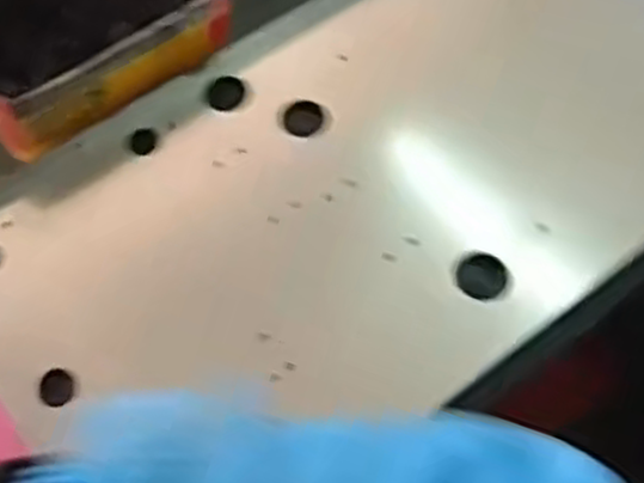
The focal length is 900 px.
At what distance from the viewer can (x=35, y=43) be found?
747mm

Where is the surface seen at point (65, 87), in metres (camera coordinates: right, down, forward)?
(-0.209, -0.125, 0.712)

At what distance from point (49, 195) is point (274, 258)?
0.194 meters

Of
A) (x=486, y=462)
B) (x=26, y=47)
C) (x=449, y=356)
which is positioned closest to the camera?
(x=486, y=462)

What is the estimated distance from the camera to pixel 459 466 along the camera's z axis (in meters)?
0.230

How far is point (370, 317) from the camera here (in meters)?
0.694

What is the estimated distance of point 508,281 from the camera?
2.345ft

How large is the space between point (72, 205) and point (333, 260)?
0.218 metres

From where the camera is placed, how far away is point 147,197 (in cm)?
73.5

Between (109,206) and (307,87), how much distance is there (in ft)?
0.702

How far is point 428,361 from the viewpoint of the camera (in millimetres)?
673

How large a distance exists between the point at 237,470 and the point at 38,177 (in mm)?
568

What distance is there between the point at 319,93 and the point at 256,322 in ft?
0.775

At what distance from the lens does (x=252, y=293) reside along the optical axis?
69.5 cm

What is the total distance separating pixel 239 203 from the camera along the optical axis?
0.737 m

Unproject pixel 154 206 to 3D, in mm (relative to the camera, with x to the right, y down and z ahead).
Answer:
(-137, -29, 730)

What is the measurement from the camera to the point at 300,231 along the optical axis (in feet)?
2.385

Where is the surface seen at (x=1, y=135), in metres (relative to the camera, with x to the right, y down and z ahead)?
(-0.267, -0.088, 0.726)

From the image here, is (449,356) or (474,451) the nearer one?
(474,451)

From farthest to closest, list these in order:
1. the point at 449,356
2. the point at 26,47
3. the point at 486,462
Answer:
the point at 26,47, the point at 449,356, the point at 486,462

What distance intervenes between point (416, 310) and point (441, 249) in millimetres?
61

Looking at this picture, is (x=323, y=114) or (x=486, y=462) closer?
(x=486, y=462)

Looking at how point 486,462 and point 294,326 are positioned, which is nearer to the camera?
point 486,462
